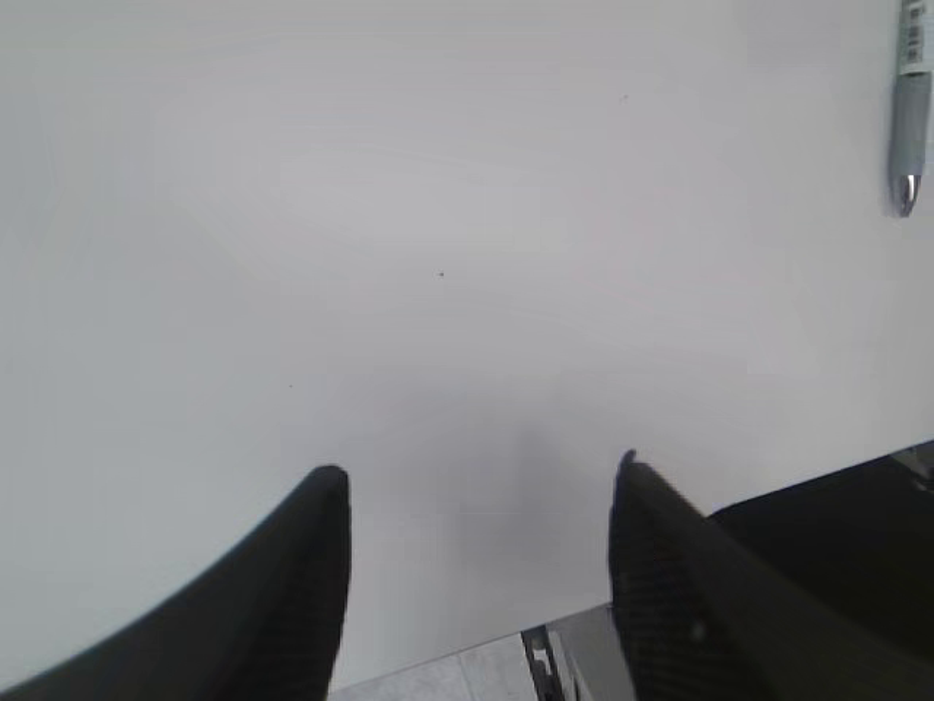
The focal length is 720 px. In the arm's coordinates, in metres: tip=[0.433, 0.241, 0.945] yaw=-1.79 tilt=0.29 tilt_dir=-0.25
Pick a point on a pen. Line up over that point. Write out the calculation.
Pen: pixel (912, 86)
Where the gripper would land: (470, 367)
Error right in the image ≈ 0.175 m
Error up in the image ≈ 0.114 m
Image right, in the arm's axes = (cos(yaw), sin(yaw)) = (cos(-1.79), sin(-1.79)) = (-0.217, -0.976)
Image up, in the arm's axes = (-sin(yaw), cos(yaw)) = (0.976, -0.217)
Move = error right × image right + error up × image up = 0.175 × (-0.217, -0.976) + 0.114 × (0.976, -0.217) = (0.073, -0.196) m
New position = tip + move = (0.433, 0.241) + (0.073, -0.196) = (0.506, 0.045) m
Distance to move = √(0.073² + (-0.196)²) = 0.209 m
Lined up before the move (within 0.02 m)? 0.209 ≥ 0.02, so no
